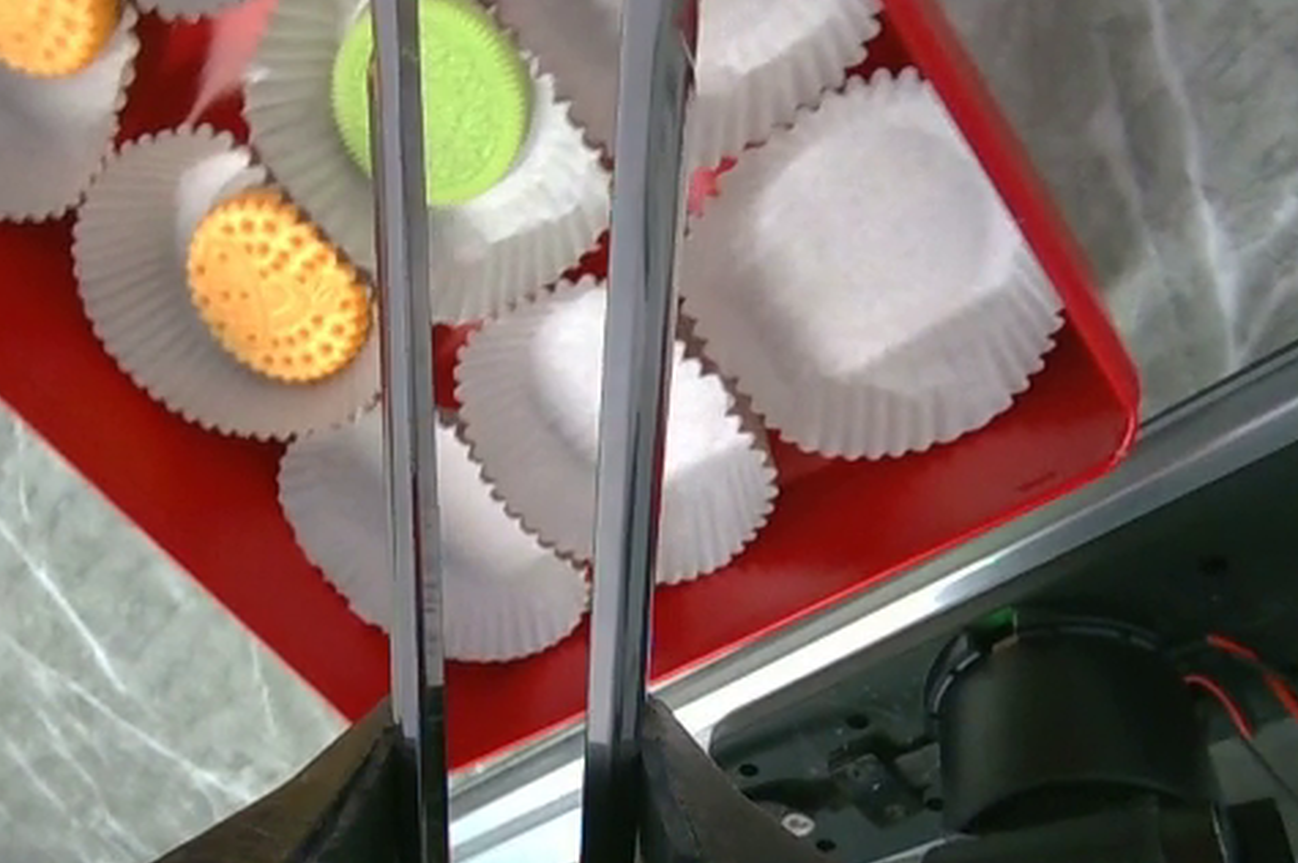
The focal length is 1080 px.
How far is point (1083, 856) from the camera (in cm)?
19.0
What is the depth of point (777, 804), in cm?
34.0
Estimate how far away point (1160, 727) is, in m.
0.242
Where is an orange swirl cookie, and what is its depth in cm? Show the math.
Pixel: (277, 293)
Opposite edges: (202, 221), (345, 364)
Span in the image = √((345 - 202)² + (364 - 221)²) = 202 px
Actual span ≈ 4.8 cm
Depth = focal length · actual span / span in the image = 1080 · 4.8 / 202 = 25.7 cm
